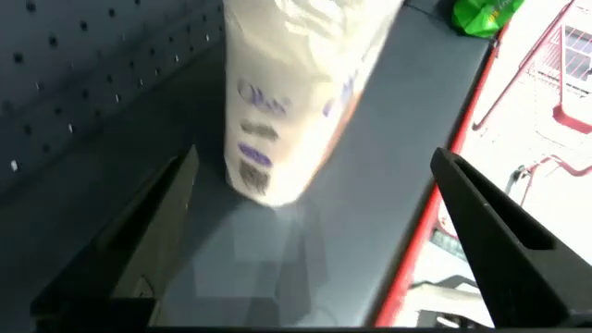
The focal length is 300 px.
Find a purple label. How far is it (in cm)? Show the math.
Position in the image: (252, 153)
Edges: (239, 145), (271, 164)
Size in pixels = √((271 - 239)² + (164 - 145)²) = 37 px
True size ≈ 2.4 cm
Distance from the camera = focal length · true size / size in pixels = 300 · 2.4 / 37 = 19.5 cm
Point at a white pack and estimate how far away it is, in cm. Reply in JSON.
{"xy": [305, 44], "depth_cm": 12.7}
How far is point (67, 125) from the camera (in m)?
0.263
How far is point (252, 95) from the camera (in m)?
0.154
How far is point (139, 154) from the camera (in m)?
0.281
